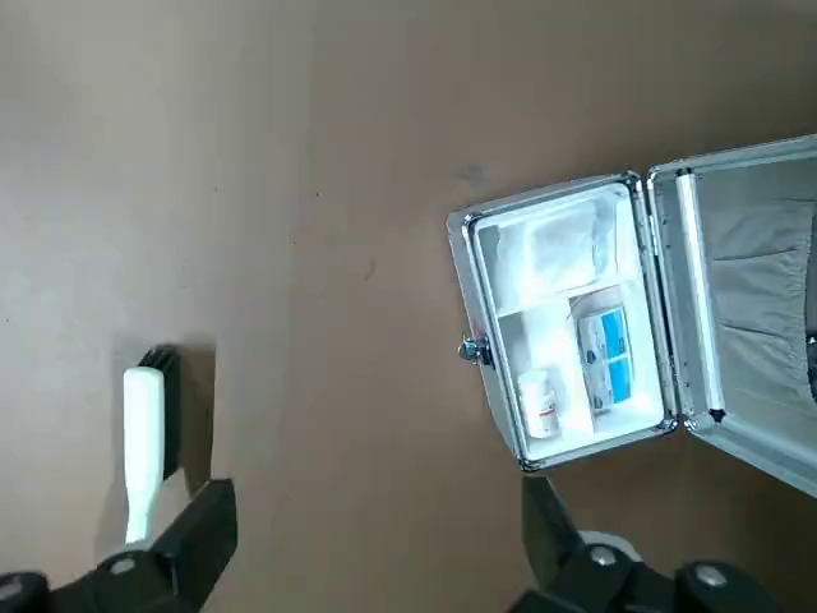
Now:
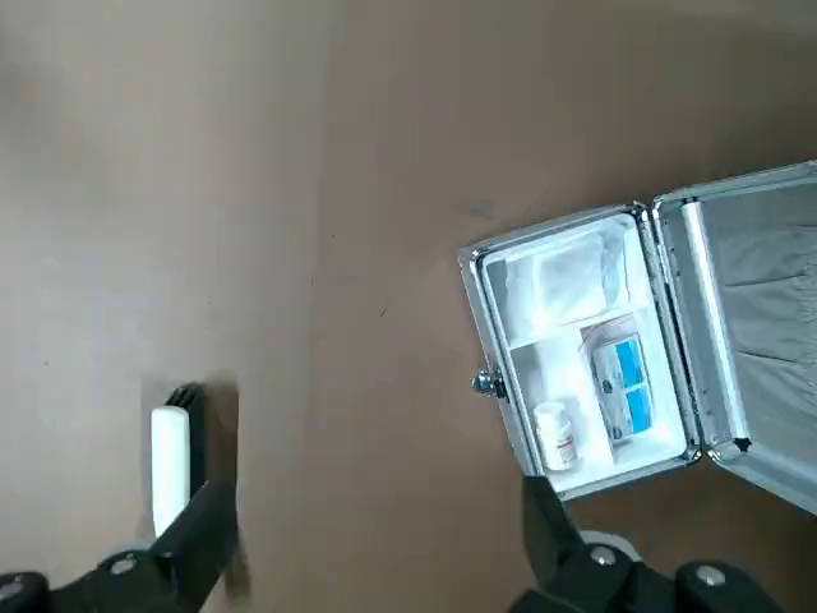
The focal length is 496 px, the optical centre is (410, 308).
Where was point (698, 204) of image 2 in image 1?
[693, 177]
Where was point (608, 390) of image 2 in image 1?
[591, 360]
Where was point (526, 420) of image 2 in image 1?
[511, 388]
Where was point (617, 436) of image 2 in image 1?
[598, 405]
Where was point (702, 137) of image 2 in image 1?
[695, 110]
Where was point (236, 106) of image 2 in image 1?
[217, 51]
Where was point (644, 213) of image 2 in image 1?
[638, 184]
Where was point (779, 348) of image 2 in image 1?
[762, 321]
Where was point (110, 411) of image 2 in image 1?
[78, 371]
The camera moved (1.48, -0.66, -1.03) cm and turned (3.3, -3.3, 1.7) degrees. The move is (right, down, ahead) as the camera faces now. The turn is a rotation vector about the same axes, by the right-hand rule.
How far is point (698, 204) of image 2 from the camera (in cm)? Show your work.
Same point in image 1: (693, 177)
Lens distortion: small
Corrected for the turn = (693, 177) rotated by (-3.3, 3.3, -1.7) degrees = (724, 194)
Shift in x = 724 - 698 = 26 px
Pixels from centre = 724 - 410 = 314 px
Depth = (focal length * move right - pixels from centre * move ahead) / shift = (496 * 1.48 - 314 * (-1.03)) / 26 = (734.08 - (-323.42)) / 26 = 1057.5 / 26 = 40.7 cm
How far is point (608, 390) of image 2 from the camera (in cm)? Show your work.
Same point in image 1: (591, 360)
Lens distortion: small
Corrected for the turn = (591, 360) rotated by (-3.3, 3.3, -1.7) degrees = (628, 385)
Shift in x = 628 - 608 = 20 px
Pixels from centre = 628 - 410 = 218 px
Depth = (focal length * move right - pixels from centre * move ahead) / shift = (496 * 1.48 - 218 * (-1.03)) / 20 = (734.08 - (-224.54)) / 20 = 958.62 / 20 = 47.9 cm
